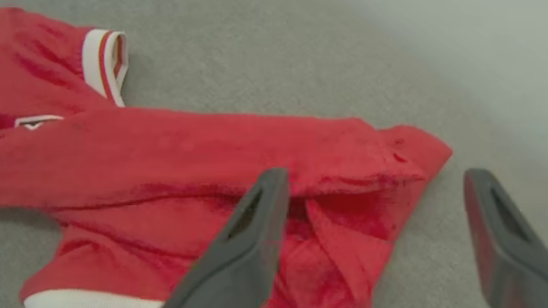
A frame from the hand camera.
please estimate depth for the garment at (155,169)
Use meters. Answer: It's roughly 0.233 meters from the lens.
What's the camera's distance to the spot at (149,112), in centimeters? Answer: It's 25.0 centimeters away.
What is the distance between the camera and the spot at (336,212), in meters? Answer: It's 0.236 meters away.
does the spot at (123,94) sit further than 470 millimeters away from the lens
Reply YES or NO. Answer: NO
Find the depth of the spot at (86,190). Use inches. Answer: The camera is 9.2 inches from the spot at (86,190).
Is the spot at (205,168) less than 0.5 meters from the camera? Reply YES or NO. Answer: YES
